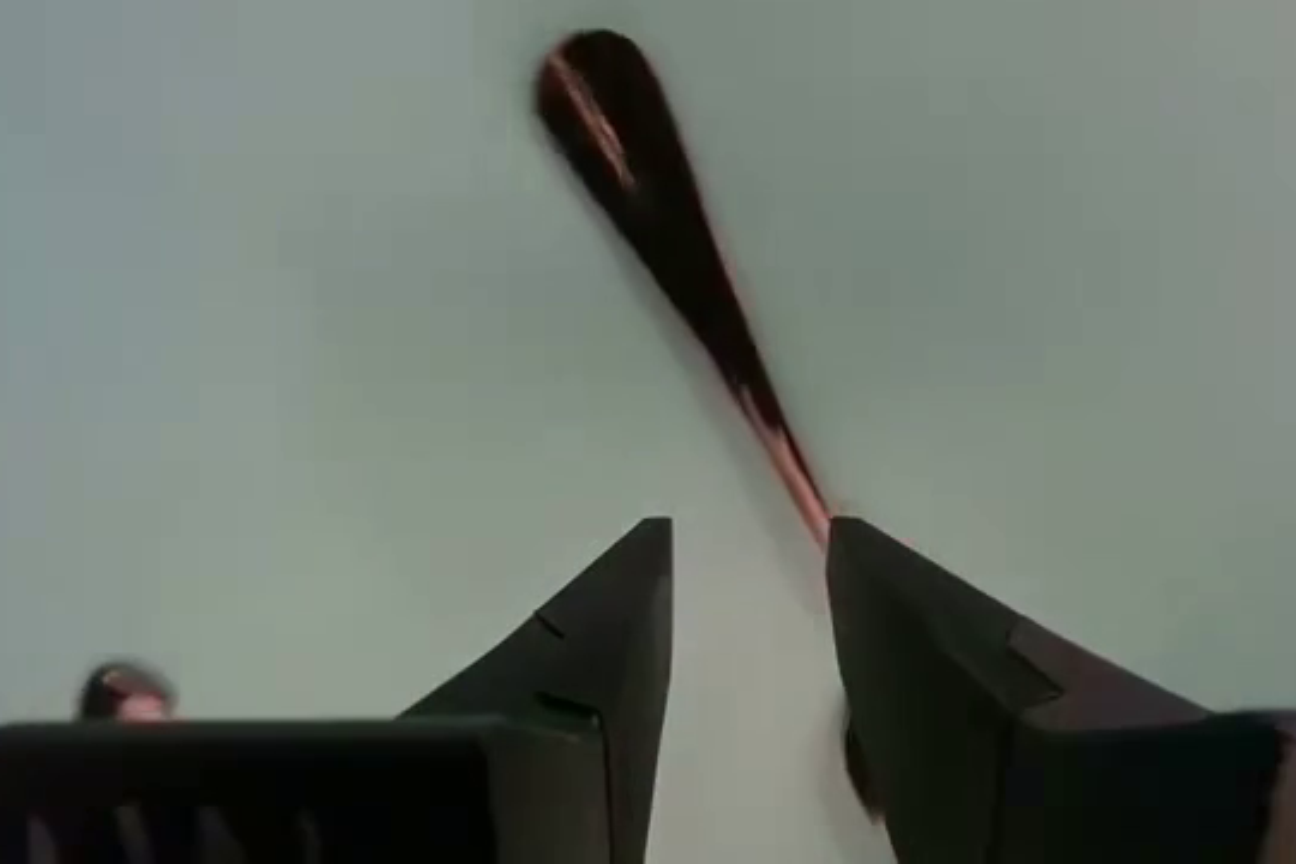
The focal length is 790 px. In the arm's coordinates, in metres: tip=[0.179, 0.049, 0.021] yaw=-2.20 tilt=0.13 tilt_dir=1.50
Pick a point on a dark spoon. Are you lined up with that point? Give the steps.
Dark spoon: pixel (651, 217)
Where the gripper would land: (781, 467)
Offset right in the image ≈ -0.021 m
Offset up in the image ≈ 0.043 m
Image right, in the arm's axes = (cos(yaw), sin(yaw)) = (cos(-2.20), sin(-2.20)) = (-0.589, -0.808)
Image up, in the arm's axes = (-sin(yaw), cos(yaw)) = (0.808, -0.589)
Move = offset right × image right + offset up × image up = -0.021 × (-0.589, -0.808) + 0.043 × (0.808, -0.589) = (0.047, -0.008) m
New position = tip + move = (0.179, 0.049) + (0.047, -0.008) = (0.226, 0.041) m
Length of the move = √(0.047² + (-0.008)²) = 0.048 m
Lined up (within 0.02 m)? 0.048 ≥ 0.02, so no
